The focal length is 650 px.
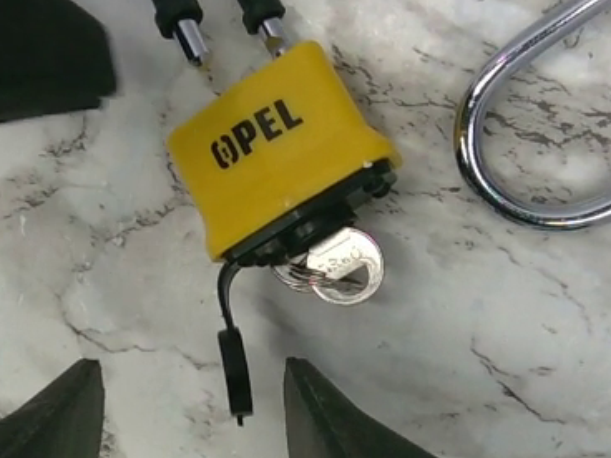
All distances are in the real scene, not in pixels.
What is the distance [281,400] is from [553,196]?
91 mm

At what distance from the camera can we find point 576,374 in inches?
6.60

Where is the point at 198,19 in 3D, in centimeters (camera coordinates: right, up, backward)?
(-2.5, 4.8, -15.4)

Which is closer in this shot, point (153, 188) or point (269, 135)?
point (269, 135)

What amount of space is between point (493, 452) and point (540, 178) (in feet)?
0.236

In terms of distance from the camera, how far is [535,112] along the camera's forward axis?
0.163 metres

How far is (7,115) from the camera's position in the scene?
4.11 inches

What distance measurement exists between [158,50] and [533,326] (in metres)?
0.124

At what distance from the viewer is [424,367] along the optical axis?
0.581ft

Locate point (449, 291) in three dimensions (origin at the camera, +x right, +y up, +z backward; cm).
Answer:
(3.6, -1.6, -17.3)

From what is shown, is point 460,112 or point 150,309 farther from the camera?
point 150,309

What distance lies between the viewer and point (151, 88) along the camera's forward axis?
18.7 cm

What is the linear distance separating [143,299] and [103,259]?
18 mm

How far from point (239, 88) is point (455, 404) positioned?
0.325ft

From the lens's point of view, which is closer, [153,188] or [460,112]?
[460,112]

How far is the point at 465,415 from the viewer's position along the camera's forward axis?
0.577 ft

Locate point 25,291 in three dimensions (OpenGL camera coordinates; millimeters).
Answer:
(-94, -21, -208)

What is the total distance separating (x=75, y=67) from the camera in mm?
111

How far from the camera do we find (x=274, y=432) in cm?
19.1

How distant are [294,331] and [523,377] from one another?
0.061 metres

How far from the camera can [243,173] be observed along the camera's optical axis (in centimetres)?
15.2
